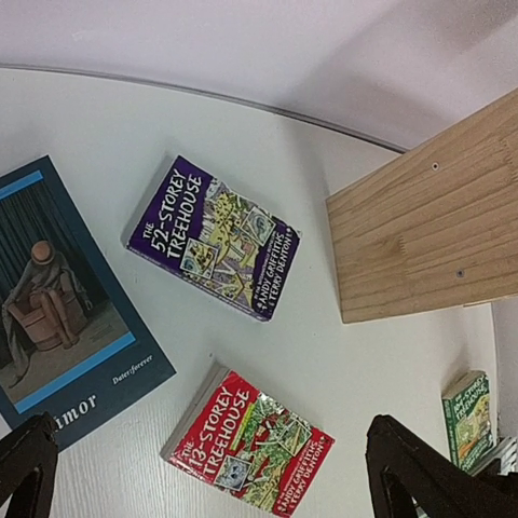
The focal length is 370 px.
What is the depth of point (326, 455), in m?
0.434
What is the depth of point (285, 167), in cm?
54.9
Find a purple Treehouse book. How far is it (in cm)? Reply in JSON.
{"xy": [199, 231], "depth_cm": 43.8}
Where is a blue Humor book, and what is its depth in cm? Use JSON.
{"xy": [53, 337], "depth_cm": 32.6}
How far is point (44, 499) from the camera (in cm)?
7.9
